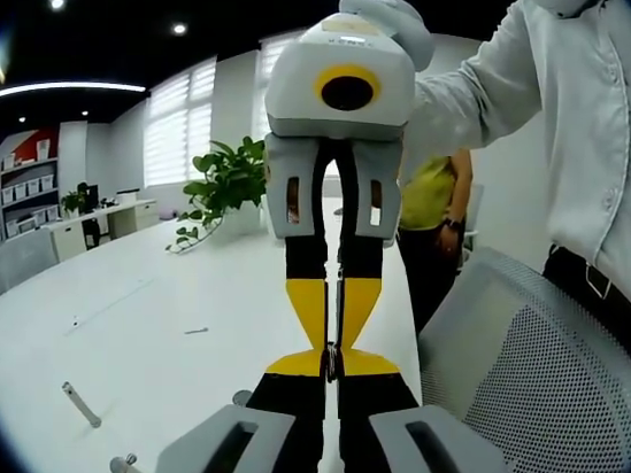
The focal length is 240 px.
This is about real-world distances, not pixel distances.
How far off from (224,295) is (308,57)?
441mm

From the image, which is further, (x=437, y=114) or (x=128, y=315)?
(x=128, y=315)

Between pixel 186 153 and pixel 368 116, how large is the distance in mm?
3557

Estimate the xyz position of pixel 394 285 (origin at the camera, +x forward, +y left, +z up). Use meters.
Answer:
(0.473, -0.162, -0.100)

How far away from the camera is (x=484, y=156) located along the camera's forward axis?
1.692 m

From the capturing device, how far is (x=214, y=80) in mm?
2502

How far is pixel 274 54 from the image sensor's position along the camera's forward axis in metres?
2.242

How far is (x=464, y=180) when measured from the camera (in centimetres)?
83.7

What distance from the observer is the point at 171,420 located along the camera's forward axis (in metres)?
0.165

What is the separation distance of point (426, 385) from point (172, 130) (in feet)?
12.989

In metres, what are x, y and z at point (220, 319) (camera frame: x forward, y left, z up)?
(0.362, 0.158, -0.135)

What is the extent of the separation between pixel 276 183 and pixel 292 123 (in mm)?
34

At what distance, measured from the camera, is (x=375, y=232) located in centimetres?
12.8

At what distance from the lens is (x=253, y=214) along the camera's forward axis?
835mm

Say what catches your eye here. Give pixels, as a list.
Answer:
- cotter pin (335, 362)

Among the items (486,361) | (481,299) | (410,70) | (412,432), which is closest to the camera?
(412,432)

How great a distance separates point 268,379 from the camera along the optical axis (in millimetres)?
75

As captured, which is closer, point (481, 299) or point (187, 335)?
point (481, 299)
